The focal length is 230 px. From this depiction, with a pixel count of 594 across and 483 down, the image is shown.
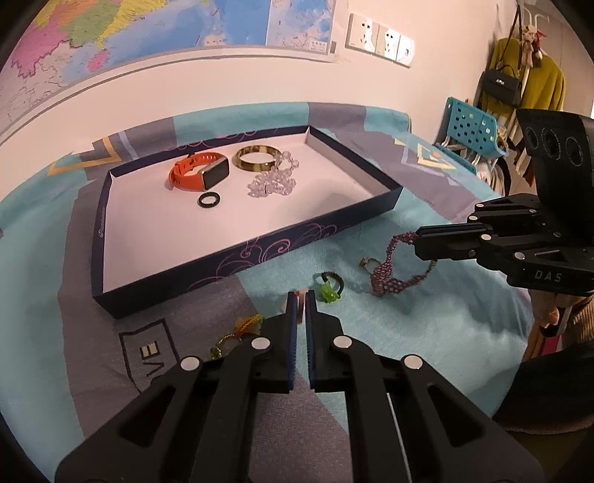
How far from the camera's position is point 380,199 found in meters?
0.213

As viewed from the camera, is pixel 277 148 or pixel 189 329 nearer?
pixel 189 329

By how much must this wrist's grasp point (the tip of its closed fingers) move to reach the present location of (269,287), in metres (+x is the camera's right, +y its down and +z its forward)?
(-0.021, 0.000, 0.033)

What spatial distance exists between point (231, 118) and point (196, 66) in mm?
114

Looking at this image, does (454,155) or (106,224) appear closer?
(106,224)

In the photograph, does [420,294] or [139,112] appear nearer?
[420,294]

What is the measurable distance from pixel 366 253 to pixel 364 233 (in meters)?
0.025

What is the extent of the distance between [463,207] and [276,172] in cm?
28.5

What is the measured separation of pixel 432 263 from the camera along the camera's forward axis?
0.148 m

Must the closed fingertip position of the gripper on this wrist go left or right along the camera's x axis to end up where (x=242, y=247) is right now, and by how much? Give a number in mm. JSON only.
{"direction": "left", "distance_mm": 37}

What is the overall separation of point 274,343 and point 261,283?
0.087m

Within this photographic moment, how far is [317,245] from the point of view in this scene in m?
0.197

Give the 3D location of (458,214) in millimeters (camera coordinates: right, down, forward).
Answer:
(229, -37, 268)

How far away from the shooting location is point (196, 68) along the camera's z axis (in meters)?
0.254

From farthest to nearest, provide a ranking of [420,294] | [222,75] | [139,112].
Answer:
[222,75] → [139,112] → [420,294]

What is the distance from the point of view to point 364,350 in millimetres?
72

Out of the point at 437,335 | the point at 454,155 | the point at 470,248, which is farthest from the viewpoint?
the point at 454,155

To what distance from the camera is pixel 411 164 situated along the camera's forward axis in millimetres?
352

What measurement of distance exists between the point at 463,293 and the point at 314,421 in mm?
177

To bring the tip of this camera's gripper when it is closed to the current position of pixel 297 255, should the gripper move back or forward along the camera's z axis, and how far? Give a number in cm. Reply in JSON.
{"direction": "forward", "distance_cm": 5.6}

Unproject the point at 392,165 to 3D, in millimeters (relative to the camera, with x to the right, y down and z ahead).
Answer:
(153, -122, 335)

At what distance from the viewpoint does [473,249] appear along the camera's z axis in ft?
0.364

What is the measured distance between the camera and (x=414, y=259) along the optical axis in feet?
0.657

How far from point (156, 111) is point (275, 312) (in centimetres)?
34.7

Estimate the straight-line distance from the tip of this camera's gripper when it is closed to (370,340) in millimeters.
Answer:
62

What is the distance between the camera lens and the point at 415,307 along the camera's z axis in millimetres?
163

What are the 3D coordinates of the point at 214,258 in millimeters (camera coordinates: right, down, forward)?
(-54, 12, 139)
